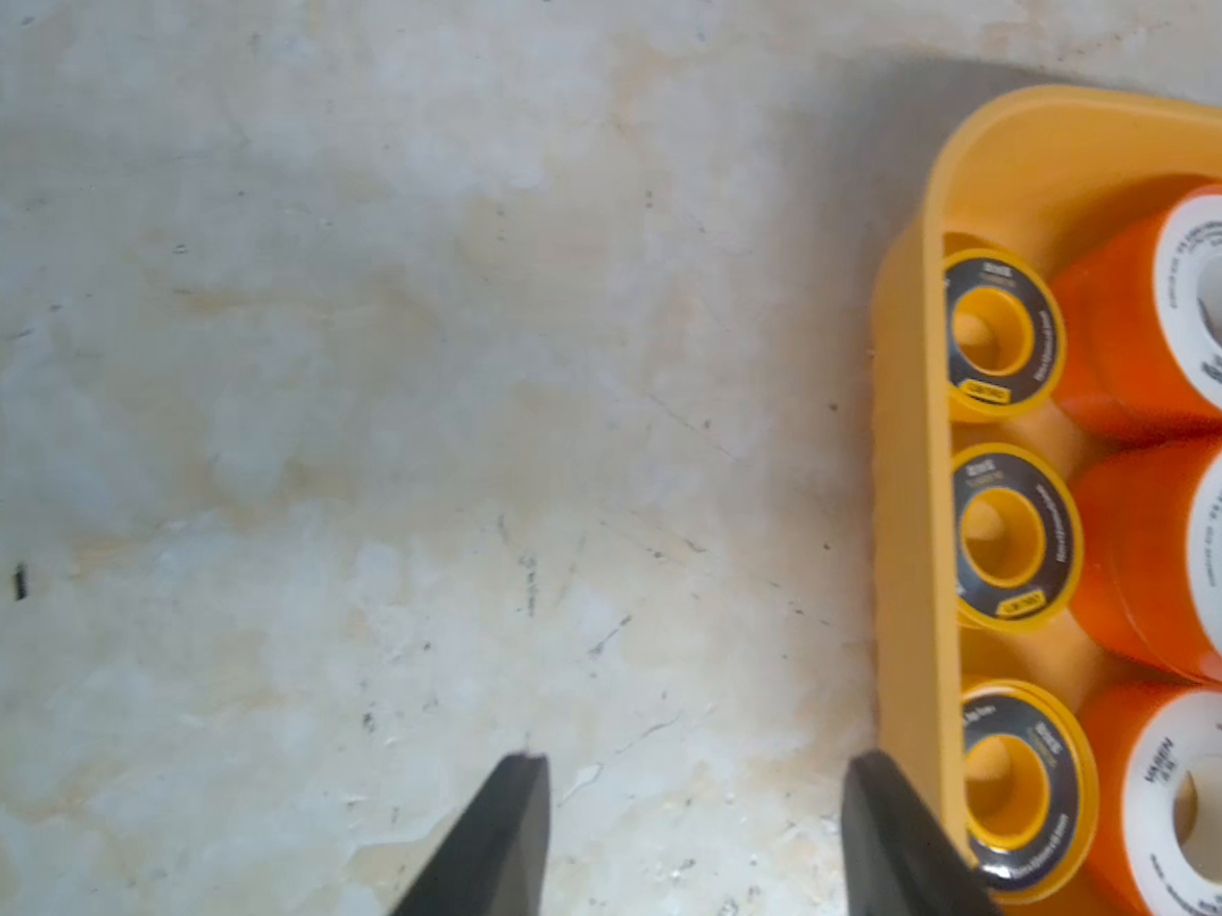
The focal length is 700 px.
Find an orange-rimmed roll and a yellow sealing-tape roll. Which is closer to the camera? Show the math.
Orange-rimmed roll: pixel (1192, 304), depth ~ 21.1 cm
Yellow sealing-tape roll: pixel (1004, 322), depth ~ 23.8 cm
Compare the depths: 21.1 < 23.8
Answer: orange-rimmed roll
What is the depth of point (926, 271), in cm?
18.1
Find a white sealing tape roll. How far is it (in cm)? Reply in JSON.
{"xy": [1206, 855], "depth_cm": 20.8}
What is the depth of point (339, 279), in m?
0.222
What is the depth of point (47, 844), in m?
0.180
